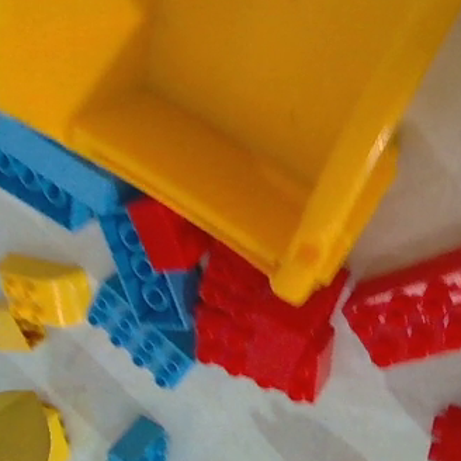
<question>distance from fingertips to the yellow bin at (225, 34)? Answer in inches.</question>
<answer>6.0 inches</answer>
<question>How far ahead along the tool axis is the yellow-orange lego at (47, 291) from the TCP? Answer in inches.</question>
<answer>7.3 inches</answer>
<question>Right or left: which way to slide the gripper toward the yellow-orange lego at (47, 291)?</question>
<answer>left</answer>
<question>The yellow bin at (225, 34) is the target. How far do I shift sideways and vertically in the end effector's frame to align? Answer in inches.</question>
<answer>left 1.1 inches, then up 1.6 inches</answer>
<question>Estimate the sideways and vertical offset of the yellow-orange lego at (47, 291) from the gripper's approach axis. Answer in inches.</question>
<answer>left 5.6 inches, then down 4.1 inches</answer>
